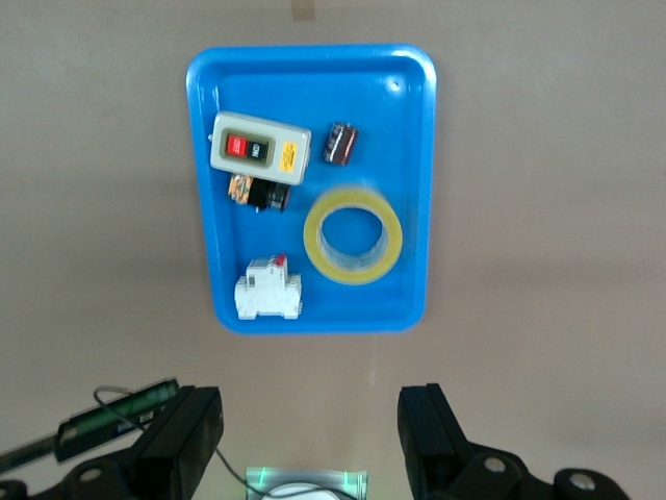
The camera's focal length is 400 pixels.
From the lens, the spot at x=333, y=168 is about 18.8 inches away.
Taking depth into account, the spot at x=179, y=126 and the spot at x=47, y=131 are 6.1 inches apart.
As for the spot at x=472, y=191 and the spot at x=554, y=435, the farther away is the spot at x=554, y=435.
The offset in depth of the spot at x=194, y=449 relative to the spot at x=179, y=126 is -12.8 inches.
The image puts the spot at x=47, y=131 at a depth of 18.3 inches.
